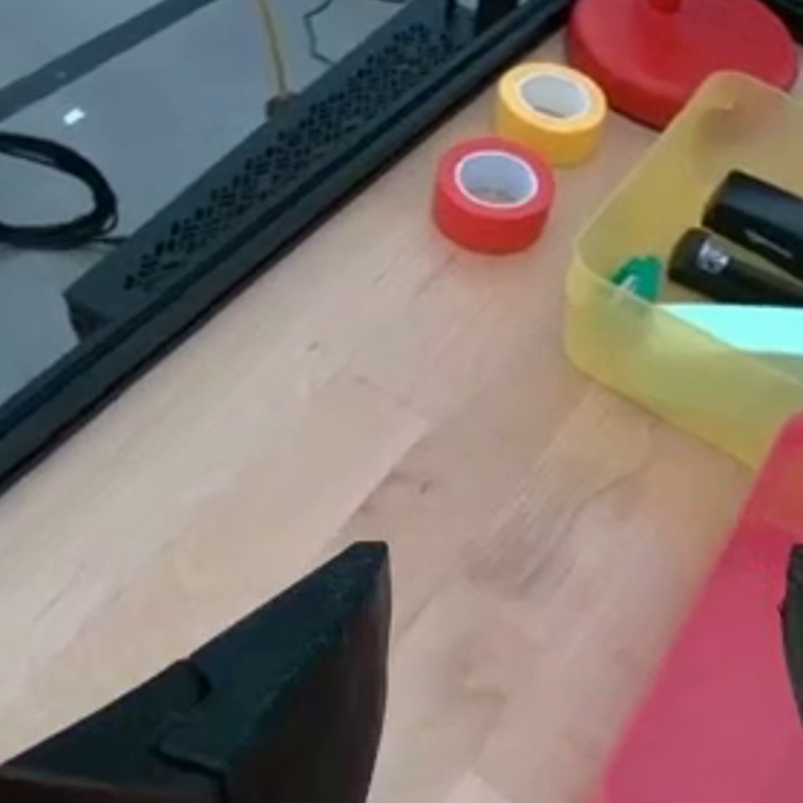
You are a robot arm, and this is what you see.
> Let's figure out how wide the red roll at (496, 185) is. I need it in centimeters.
about 6.0 centimeters
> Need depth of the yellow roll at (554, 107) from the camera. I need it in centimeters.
about 54.2 centimeters
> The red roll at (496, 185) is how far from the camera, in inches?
about 19.1 inches
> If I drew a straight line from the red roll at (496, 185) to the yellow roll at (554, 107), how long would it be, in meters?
about 0.088 meters
